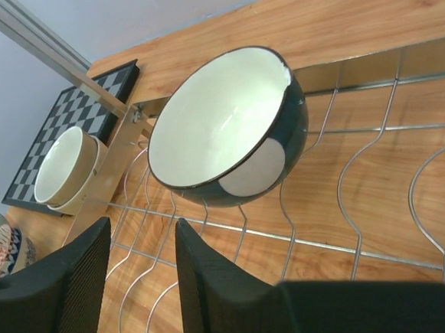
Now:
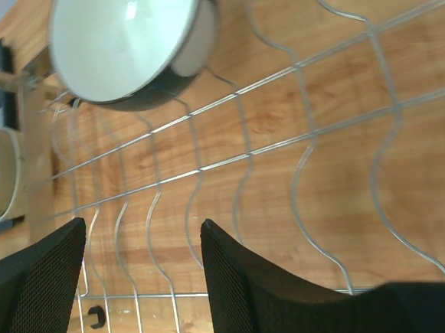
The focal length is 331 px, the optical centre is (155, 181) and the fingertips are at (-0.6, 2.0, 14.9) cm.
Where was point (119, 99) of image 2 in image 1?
[174, 187]
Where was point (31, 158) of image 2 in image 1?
[103, 175]
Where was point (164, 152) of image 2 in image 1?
[210, 238]
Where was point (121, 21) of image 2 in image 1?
[218, 128]
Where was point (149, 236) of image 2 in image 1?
[160, 302]
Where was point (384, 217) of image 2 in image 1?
out of view
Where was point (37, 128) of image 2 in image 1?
[120, 156]
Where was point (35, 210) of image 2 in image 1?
[81, 222]
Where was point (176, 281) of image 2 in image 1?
out of view
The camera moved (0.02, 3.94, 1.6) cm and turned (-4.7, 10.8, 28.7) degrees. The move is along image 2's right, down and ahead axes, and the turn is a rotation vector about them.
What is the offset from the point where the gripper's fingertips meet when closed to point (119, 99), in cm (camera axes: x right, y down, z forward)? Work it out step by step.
In image 1: (174, 187)
Lens distortion: small
Without the rotation = (174, 187) rotated by (4.7, -10.8, -28.7) degrees = (108, 166)
Shift in y = 166 - 99 = 67 px
Pixels from centre = 166 - 181 = -15 px
Depth = (focal length × move down - pixels from centre × move ahead) / shift = (331 × 3.94 - (-15) × 1.6) / 67 = (1304.14 - (-24)) / 67 = 1328.14 / 67 = 19.8 cm
Right of the camera = (x - centre x) × depth / focal length = (119 - 155) × 19.8 / 331 = -2.2 cm
Down from the camera = (y - centre y) × depth / focal length = (99 - 181) × 19.8 / 331 = -4.9 cm
From the fingertips = (right, down, depth) - fingertips = (-2.2, -4.9, 19.8) - (-0.6, 2.0, 14.9) = (-1.6, -6.9, 4.9) cm
If I closed now, would that point be between the fingertips? no
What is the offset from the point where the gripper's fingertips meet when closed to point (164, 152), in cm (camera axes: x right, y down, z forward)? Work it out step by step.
In image 1: (210, 238)
Lens distortion: small
Without the rotation = (210, 238) rotated by (4.7, -10.8, -28.7) degrees = (163, 193)
Shift in y = 193 - 152 = 41 px
Pixels from centre = 193 - 181 = 12 px
Depth = (focal length × move down - pixels from centre × move ahead) / shift = (331 × 3.94 - 12 × 1.6) / 41 = (1304.14 - 19.2) / 41 = 1284.94 / 41 = 31.3 cm
Right of the camera = (x - centre x) × depth / focal length = (164 - 155) × 31.3 / 331 = 0.9 cm
Down from the camera = (y - centre y) × depth / focal length = (152 - 181) × 31.3 / 331 = -2.7 cm
From the fingertips = (right, down, depth) - fingertips = (0.9, -2.7, 31.3) - (-0.6, 2.0, 14.9) = (1.5, -4.7, 16.4) cm
If I closed now, would that point be between the fingertips? no
